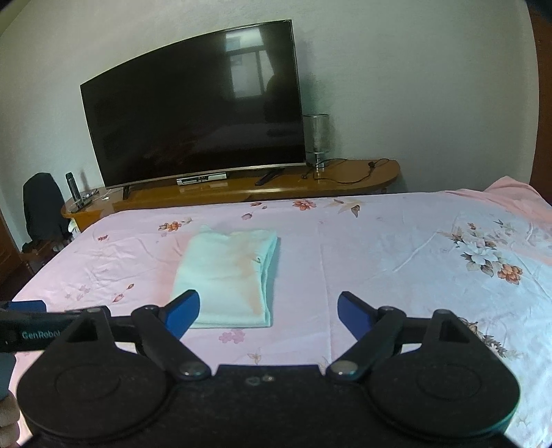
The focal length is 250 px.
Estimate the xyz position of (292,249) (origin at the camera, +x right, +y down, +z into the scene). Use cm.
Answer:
(5.3, 3.4, 56.6)

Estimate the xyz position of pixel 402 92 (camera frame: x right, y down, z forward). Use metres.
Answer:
(0.736, -0.777, 1.113)

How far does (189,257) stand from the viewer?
1.668 feet

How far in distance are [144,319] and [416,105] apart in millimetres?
1564

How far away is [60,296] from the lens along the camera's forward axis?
47.4 cm

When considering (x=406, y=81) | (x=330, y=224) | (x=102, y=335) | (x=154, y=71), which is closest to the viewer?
(x=102, y=335)

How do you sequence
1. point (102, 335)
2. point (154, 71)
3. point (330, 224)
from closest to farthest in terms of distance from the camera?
point (102, 335) → point (330, 224) → point (154, 71)

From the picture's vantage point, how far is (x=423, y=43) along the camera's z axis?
931mm

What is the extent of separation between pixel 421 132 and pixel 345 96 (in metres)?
0.490

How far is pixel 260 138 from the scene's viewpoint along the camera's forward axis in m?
1.130

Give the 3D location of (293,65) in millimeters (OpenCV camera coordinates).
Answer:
(104, -718, 920)

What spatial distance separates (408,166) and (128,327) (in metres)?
1.579

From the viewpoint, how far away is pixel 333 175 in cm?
116.9

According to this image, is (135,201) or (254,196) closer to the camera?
(254,196)

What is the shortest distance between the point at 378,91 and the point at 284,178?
2.374 ft

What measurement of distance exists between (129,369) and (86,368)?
0.041 feet

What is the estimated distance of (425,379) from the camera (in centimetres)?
4.6

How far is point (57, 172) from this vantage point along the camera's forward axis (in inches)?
64.17

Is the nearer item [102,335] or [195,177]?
[102,335]

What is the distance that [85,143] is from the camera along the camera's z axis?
1.479 m

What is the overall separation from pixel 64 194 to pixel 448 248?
2.595 m

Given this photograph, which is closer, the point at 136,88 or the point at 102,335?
the point at 102,335

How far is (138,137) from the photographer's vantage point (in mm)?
1172
